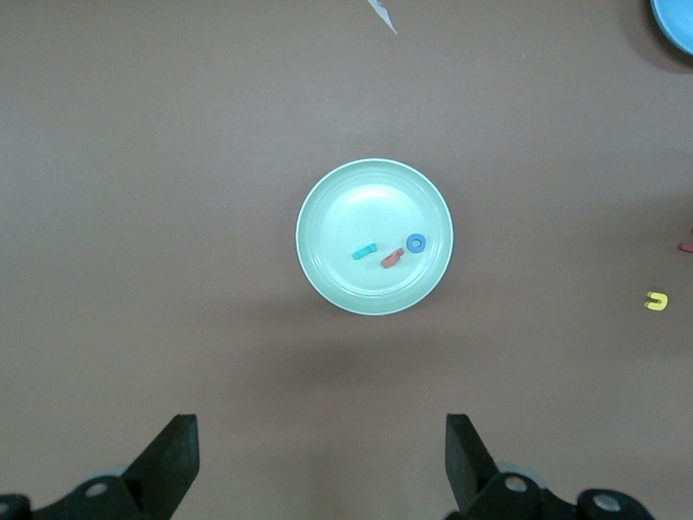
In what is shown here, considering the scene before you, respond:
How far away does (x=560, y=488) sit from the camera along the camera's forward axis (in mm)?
610

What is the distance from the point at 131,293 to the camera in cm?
56.7

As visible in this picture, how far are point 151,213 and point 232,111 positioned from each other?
0.17 meters

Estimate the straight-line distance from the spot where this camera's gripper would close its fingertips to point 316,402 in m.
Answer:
0.45

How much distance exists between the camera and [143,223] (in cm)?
55.2

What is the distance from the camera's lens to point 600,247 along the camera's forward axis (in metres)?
0.56

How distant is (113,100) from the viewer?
52.8 cm

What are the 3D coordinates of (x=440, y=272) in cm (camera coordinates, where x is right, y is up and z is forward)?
(11.4, -1.0, 53.2)

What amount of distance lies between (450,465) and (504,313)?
463 millimetres

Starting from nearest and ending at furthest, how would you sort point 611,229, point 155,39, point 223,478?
point 155,39
point 611,229
point 223,478

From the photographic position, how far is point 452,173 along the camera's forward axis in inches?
21.28

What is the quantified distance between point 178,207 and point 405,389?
0.39 m

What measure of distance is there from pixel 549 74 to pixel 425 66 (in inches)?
6.16

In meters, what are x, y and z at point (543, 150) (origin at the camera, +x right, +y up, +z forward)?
(0.248, 0.147, 0.535)

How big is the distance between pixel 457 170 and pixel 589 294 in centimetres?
24.7

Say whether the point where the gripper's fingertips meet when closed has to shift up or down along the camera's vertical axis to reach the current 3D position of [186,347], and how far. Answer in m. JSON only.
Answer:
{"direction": "down", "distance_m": 0.052}

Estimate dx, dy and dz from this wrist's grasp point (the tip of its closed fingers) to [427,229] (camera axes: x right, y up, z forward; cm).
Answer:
(11.0, 10.8, 37.9)

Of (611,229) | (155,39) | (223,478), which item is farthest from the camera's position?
(223,478)

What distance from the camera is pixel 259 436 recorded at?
1.963ft

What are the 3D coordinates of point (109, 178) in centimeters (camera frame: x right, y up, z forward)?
(-31.3, 11.3, 54.3)

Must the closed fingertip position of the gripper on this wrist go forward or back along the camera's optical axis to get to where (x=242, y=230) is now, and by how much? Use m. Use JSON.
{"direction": "forward", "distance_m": 0.389}

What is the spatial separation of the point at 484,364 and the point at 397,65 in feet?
1.35

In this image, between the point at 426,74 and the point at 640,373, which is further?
the point at 640,373

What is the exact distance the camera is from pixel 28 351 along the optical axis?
580 mm

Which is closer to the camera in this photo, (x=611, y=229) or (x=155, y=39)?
(x=155, y=39)

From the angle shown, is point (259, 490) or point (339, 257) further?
point (259, 490)

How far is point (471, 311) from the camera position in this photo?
22.39 inches
